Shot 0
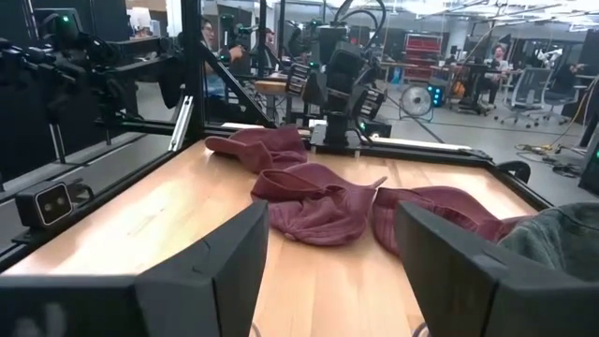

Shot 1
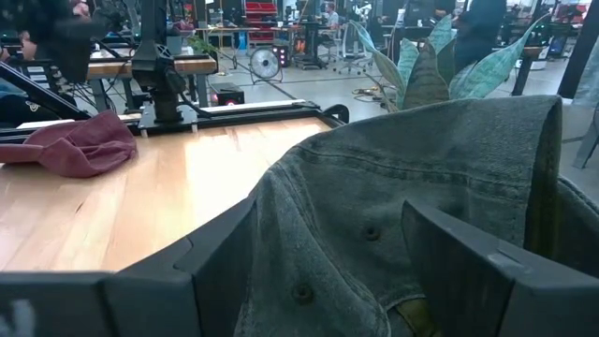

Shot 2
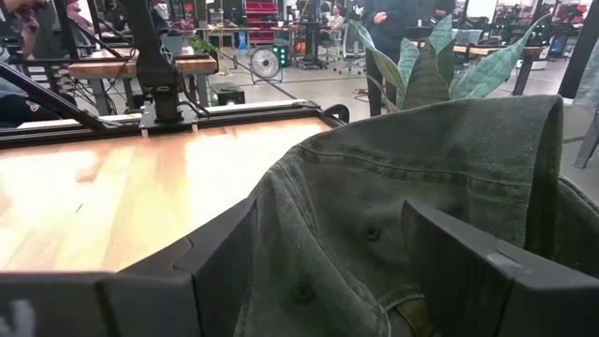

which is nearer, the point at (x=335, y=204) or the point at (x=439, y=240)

the point at (x=439, y=240)

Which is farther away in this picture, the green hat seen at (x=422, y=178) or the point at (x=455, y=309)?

the green hat seen at (x=422, y=178)

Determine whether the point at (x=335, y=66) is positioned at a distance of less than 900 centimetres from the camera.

yes

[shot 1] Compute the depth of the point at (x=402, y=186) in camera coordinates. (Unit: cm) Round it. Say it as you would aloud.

seventeen centimetres

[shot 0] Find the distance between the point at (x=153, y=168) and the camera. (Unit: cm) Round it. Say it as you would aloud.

sixty centimetres

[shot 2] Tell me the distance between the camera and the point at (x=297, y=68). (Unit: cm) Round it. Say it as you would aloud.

four hundred ninety-six centimetres

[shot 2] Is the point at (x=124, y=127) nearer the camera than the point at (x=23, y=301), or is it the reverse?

the point at (x=23, y=301)

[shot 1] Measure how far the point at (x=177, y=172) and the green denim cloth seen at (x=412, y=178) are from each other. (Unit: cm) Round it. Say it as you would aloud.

forty-five centimetres

